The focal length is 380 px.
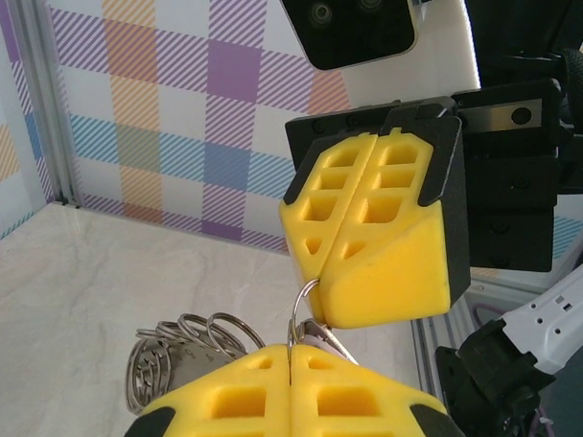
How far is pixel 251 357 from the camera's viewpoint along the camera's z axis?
0.08m

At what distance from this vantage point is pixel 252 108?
652mm

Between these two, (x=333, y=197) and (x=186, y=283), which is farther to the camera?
(x=186, y=283)

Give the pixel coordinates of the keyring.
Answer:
(183, 338)

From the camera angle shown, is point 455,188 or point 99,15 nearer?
point 455,188

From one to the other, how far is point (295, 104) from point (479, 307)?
1.620 ft

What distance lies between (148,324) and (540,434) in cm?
55.2

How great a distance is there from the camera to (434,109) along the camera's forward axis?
0.13 metres

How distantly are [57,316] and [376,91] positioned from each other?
1.815 feet

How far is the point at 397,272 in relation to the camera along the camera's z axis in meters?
0.10

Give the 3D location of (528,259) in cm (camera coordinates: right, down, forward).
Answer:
(9.0, 1.5, 14.2)

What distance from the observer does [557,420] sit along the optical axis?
1.704 feet

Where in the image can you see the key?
(334, 340)

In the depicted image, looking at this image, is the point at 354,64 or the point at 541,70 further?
the point at 541,70

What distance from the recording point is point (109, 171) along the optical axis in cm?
76.3

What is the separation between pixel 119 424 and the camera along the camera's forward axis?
421mm

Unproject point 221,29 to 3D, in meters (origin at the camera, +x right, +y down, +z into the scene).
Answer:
(-0.111, -0.297, 0.591)

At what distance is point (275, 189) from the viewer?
0.73m

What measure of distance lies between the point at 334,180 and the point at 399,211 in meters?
0.03
